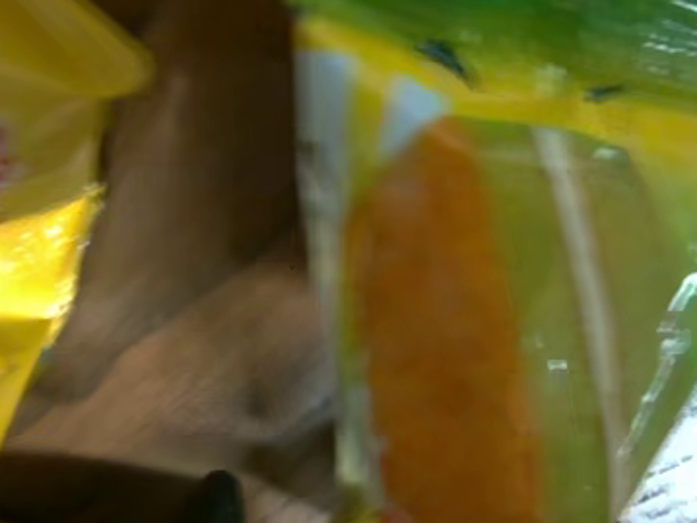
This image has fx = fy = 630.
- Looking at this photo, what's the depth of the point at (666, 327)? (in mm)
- 60 mm
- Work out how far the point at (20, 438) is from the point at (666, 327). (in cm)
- 11.6 cm
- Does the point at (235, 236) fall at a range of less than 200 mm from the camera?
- Yes
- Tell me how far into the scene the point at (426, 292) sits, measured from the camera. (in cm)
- 6.1 cm
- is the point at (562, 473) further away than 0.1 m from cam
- No
